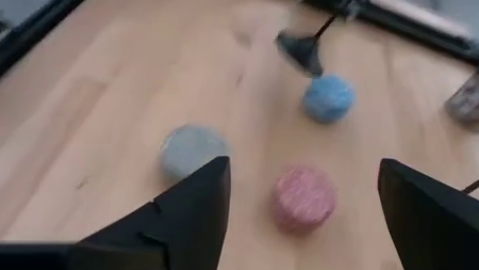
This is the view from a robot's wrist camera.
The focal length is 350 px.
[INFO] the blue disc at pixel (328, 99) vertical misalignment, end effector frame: 8 cm down
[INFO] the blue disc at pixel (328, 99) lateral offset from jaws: 5 cm right
